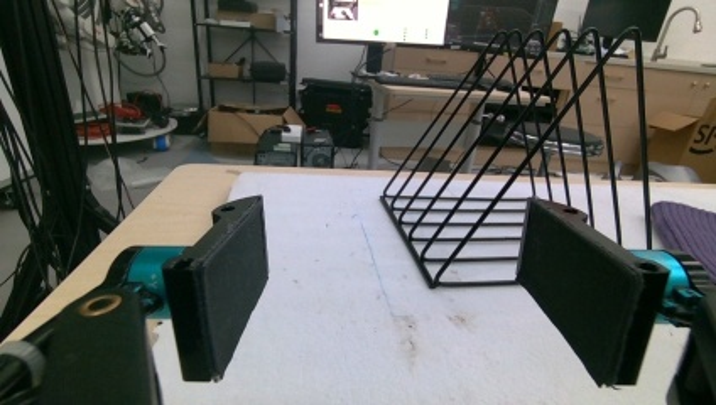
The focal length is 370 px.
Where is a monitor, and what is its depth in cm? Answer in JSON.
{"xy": [384, 19], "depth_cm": 165.0}
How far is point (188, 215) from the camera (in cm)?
36.8
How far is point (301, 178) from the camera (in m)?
0.453
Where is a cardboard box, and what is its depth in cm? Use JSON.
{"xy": [681, 140], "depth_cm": 251.0}
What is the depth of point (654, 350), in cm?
22.6
